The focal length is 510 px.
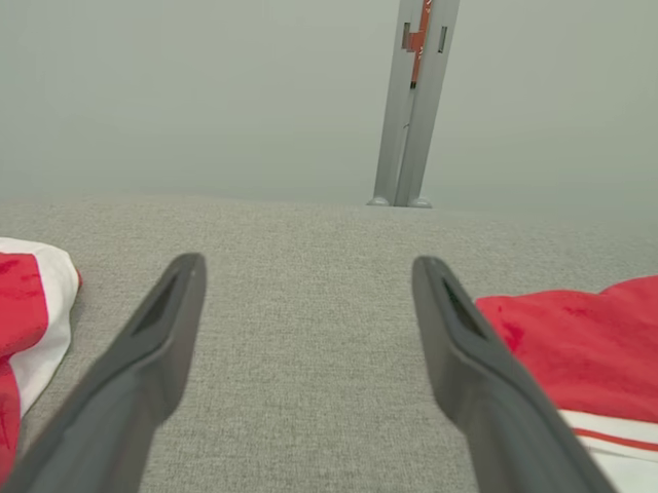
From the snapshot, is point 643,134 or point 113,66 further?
point 643,134

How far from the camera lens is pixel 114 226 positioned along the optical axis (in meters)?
0.398

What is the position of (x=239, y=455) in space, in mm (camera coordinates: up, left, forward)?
(-95, 41, 225)

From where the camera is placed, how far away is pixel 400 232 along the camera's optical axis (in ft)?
1.394

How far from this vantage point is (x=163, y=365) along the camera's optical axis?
0.077m

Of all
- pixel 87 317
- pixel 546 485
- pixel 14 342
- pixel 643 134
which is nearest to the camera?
pixel 546 485

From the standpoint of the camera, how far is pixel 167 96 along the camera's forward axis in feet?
2.296

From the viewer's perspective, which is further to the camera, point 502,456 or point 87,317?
point 87,317

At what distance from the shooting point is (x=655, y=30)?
0.724 metres

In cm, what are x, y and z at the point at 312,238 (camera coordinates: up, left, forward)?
(0.6, 1.4, 40.3)

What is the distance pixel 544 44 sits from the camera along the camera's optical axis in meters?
0.720

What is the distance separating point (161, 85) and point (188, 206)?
0.338m

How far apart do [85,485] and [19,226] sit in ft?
1.338

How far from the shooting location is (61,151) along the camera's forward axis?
0.721 m

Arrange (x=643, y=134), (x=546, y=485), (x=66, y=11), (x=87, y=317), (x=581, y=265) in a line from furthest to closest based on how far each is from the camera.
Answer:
(x=643, y=134) → (x=66, y=11) → (x=581, y=265) → (x=87, y=317) → (x=546, y=485)

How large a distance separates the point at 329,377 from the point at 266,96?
537 mm

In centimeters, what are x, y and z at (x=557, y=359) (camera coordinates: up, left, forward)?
(-5.6, -11.3, 25.6)

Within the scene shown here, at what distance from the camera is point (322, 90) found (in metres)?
0.721

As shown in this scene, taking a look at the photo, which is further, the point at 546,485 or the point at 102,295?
the point at 102,295

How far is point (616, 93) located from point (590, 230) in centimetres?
40.9

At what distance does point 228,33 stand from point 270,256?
1.417 feet

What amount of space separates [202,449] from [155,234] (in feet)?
0.680

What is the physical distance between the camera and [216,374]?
0.868 feet
